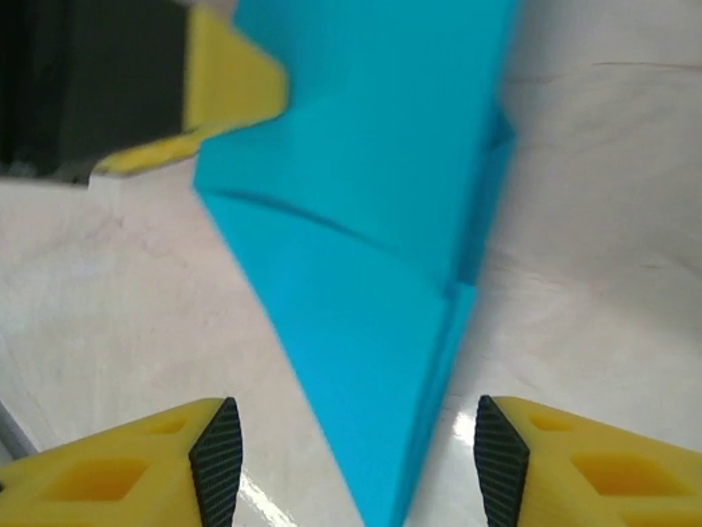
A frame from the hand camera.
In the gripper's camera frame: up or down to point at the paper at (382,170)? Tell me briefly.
Up in the wrist-cam view.
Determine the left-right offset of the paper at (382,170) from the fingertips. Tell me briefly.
0.3 in to the right, more or less.
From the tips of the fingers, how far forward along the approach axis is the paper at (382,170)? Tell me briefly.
Something like 3.3 in.
